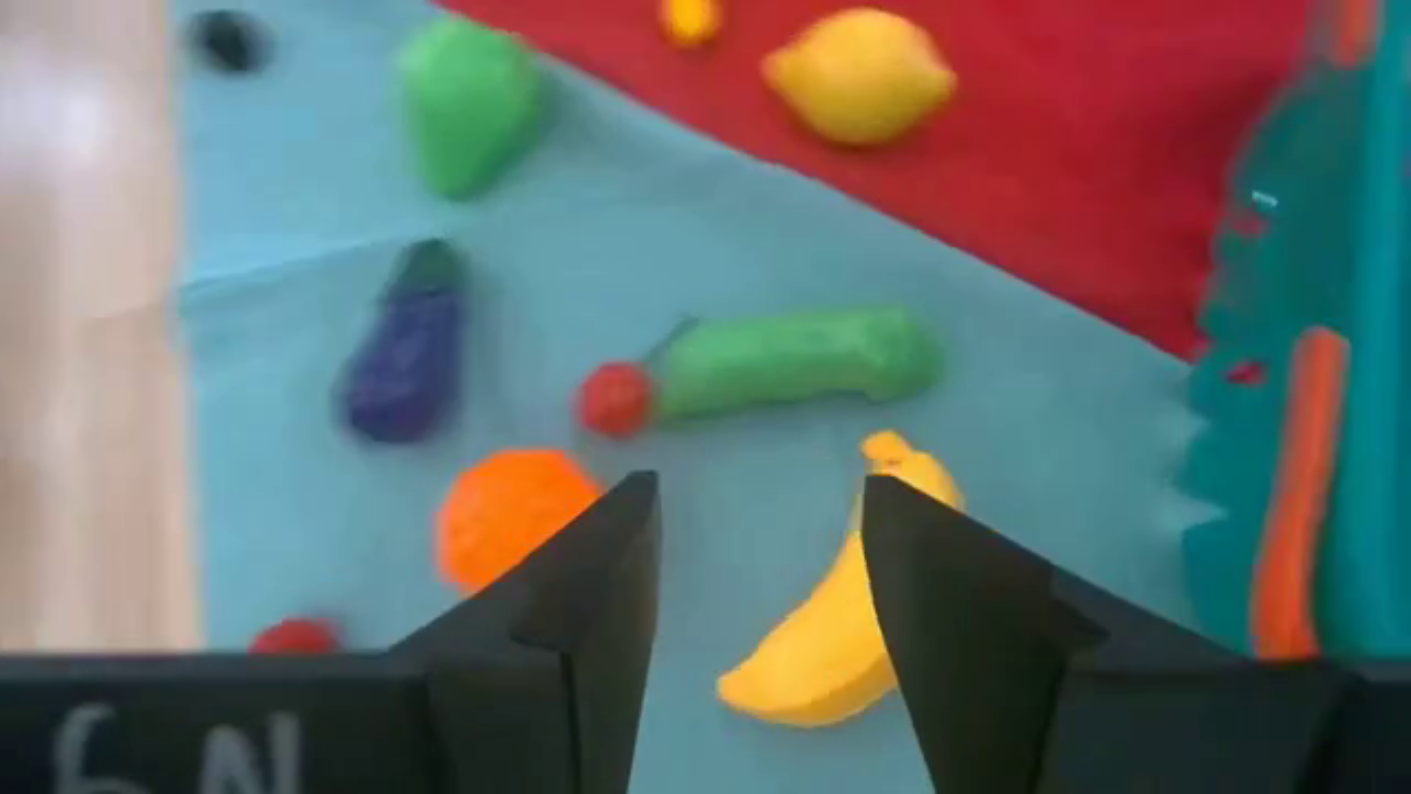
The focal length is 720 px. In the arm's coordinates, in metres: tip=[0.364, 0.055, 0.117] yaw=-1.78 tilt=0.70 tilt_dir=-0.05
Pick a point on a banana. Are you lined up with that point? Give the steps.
Banana: pixel (827, 618)
Going straight down, the gripper lands at: (793, 582)
Gap right in the picture ≈ 0.010 m
Gap up in the picture ≈ -0.011 m
Picture right, in the arm's axes = (cos(yaw), sin(yaw)) = (cos(-1.78), sin(-1.78)) = (-0.208, -0.978)
Picture up, in the arm's axes = (-sin(yaw), cos(yaw)) = (0.978, -0.208)
Move = gap right · picture right + gap up · picture up = 0.010 · (-0.208, -0.978) + (-0.011) · (0.978, -0.208) = (-0.013, -0.007) m
Goal = tip + move = (0.364, 0.055) + (-0.013, -0.007) = (0.351, 0.048) m
Distance to move = √((-0.013)² + (-0.007)²) = 0.015 m
Lined up (within 0.02 m)? 0.015 < 0.02, so yes
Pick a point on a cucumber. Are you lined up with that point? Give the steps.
Cucumber: pixel (788, 360)
Going straight down, the gripper lands at: (793, 582)
Gap right in the picture ≈ 0.001 m
Gap up in the picture ≈ 0.064 m
Picture right, in the arm's axes = (cos(yaw), sin(yaw)) = (cos(-1.78), sin(-1.78)) = (-0.208, -0.978)
Picture up, in the arm's axes = (-sin(yaw), cos(yaw)) = (0.978, -0.208)
Move = gap right · picture right + gap up · picture up = 0.001 · (-0.208, -0.978) + 0.064 · (0.978, -0.208) = (0.062, -0.014) m
Goal = tip + move = (0.364, 0.055) + (0.062, -0.014) = (0.426, 0.041) m
Distance to move = √(0.062² + (-0.014)²) = 0.064 m
Lined up (within 0.02 m)? 0.064 ≥ 0.02, so no
